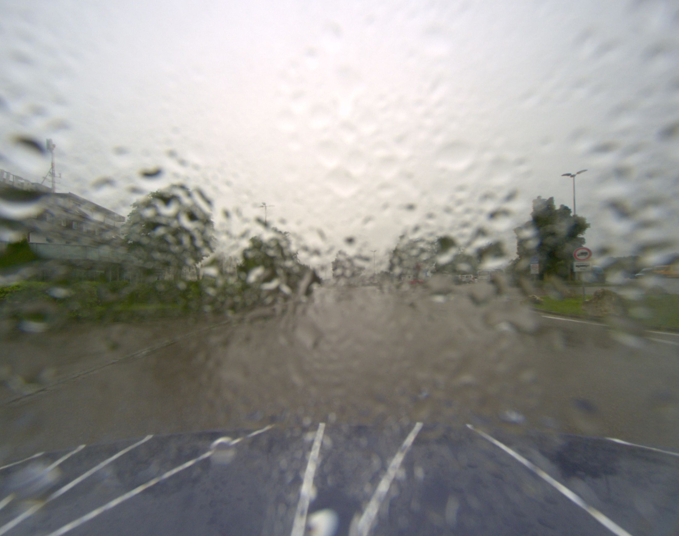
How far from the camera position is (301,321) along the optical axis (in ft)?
35.5

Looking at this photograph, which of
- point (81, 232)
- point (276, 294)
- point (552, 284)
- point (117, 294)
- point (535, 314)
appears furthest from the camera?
point (81, 232)

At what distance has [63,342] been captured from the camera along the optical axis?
23.8ft

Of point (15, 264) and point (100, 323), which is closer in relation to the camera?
point (100, 323)

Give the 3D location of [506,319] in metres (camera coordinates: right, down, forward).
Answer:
(5.80, 1.83, 10.46)

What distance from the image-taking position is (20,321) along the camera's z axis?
25.9ft

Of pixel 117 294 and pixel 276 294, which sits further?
pixel 276 294

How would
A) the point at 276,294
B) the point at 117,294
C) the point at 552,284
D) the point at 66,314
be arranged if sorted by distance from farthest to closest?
the point at 552,284, the point at 276,294, the point at 117,294, the point at 66,314

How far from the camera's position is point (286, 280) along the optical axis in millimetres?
22463

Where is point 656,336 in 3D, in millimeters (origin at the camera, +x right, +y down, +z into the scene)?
(7903, 1729, 7675)

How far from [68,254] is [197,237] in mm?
8776

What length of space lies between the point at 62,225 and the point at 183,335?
1268 inches

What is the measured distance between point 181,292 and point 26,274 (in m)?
9.39

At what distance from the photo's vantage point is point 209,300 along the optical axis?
12.1m

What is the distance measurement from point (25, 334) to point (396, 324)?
1157 cm

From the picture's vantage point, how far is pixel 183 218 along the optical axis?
16.3 metres

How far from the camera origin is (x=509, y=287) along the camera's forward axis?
90.1 feet

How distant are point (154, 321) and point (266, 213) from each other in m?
23.5

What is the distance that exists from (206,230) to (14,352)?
12.3 m

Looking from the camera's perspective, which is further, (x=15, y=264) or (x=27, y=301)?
(x=15, y=264)

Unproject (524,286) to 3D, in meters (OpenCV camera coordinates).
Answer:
(16.18, 1.69, 26.50)

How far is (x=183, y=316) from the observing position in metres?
11.3

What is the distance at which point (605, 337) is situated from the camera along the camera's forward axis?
901 centimetres
